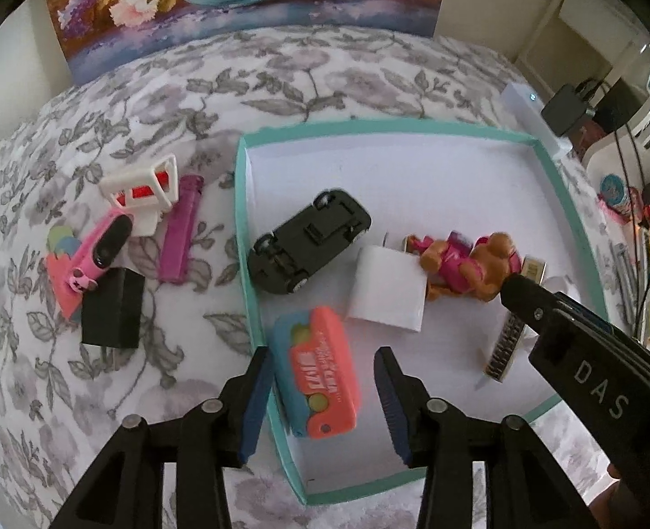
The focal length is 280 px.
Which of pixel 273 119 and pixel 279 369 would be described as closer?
pixel 279 369

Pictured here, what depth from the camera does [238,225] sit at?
0.149 metres

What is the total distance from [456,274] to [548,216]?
16.8 cm

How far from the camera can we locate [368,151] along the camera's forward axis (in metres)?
0.204

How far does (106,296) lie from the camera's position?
0.434ft

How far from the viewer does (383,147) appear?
0.206 m

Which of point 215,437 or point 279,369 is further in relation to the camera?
point 279,369

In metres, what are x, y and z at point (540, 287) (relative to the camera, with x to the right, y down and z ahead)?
(0.108, 0.010, 0.107)

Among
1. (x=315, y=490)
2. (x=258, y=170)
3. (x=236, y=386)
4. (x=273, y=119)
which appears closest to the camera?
(x=236, y=386)

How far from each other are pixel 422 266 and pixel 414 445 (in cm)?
10.4

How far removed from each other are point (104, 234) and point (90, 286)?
0.034m

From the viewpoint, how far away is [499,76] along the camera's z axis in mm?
294

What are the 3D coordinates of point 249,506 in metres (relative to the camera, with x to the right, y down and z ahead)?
(-0.049, 0.156, 0.122)

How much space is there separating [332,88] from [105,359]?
306 mm

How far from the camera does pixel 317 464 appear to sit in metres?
0.135

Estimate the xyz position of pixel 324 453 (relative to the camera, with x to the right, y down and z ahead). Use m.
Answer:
(0.000, 0.113, 0.138)

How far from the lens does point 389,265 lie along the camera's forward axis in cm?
14.8

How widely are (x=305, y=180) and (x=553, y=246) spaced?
23.5 cm

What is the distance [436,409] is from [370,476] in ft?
0.344

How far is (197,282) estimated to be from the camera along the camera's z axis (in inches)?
6.60

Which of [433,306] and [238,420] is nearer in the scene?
[238,420]

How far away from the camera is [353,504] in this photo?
0.417 feet

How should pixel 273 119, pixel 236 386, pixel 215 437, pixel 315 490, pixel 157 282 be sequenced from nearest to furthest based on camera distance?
1. pixel 215 437
2. pixel 236 386
3. pixel 315 490
4. pixel 157 282
5. pixel 273 119
